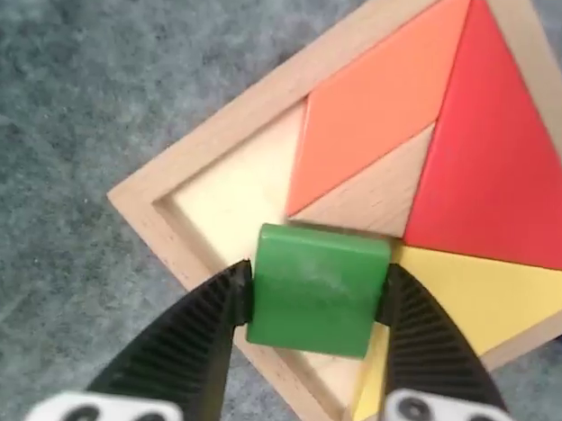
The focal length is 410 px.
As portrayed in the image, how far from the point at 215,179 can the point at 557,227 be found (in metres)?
0.104

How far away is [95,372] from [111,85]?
0.099m

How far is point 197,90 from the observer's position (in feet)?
0.384

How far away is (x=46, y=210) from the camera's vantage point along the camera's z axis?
0.416 ft

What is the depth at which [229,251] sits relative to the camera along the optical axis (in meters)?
0.131

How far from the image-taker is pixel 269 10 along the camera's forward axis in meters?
0.111

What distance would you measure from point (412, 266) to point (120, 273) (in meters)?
0.093

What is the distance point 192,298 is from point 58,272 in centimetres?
5.8

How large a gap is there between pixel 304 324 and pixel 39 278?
3.45 inches

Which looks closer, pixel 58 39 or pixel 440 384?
pixel 440 384

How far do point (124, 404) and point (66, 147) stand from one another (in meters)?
0.080

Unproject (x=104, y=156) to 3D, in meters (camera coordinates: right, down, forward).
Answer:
(-0.053, -0.016, 0.122)

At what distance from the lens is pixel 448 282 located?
12.8cm

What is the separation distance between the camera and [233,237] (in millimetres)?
129

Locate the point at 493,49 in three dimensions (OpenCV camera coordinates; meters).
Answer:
(0.055, -0.042, 0.107)

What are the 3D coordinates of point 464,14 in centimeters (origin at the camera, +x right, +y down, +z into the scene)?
(4.7, -5.0, 10.4)

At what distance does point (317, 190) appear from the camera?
118 millimetres

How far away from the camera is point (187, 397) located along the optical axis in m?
0.079

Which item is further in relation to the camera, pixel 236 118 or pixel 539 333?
pixel 539 333

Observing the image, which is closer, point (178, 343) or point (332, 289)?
point (178, 343)

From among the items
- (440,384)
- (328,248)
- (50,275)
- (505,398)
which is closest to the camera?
(440,384)

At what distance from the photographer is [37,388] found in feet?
0.483

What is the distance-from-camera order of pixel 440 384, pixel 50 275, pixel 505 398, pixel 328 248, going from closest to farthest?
pixel 440 384
pixel 328 248
pixel 50 275
pixel 505 398
